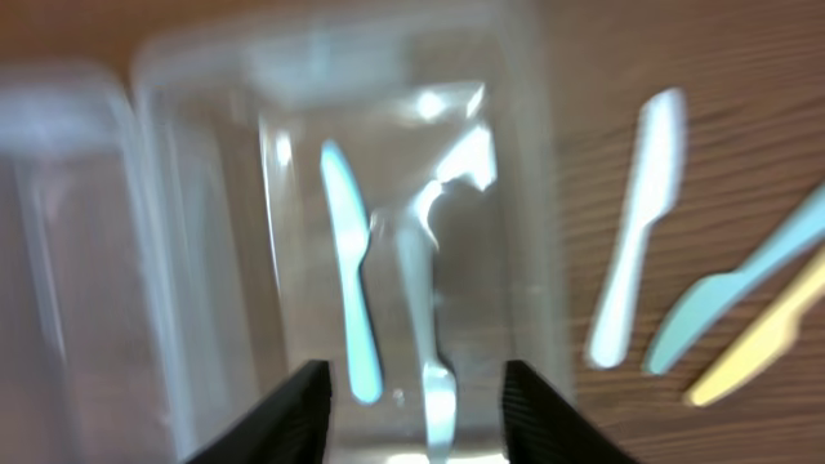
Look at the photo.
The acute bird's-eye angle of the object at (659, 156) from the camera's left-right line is 79 degrees.
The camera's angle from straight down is 8 degrees.
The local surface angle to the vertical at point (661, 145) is 90 degrees.
